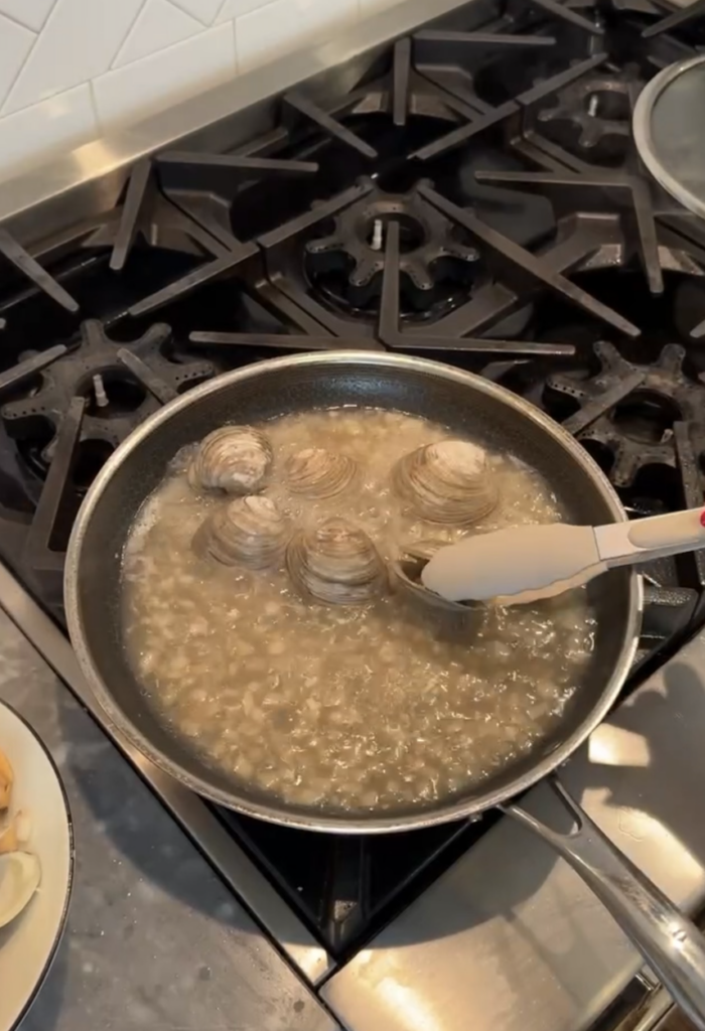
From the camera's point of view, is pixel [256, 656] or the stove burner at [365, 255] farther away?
The stove burner at [365, 255]

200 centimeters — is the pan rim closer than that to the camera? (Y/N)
Y

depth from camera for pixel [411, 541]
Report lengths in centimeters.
Roughly 93.8 centimeters

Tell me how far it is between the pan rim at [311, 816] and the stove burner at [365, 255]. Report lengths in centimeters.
Roughly 44.2 centimeters

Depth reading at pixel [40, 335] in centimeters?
Roughly 106.1 centimeters

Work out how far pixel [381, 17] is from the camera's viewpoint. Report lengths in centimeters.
Roughly 122.7 centimeters

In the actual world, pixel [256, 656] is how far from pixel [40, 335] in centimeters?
Roughly 31.3 centimeters

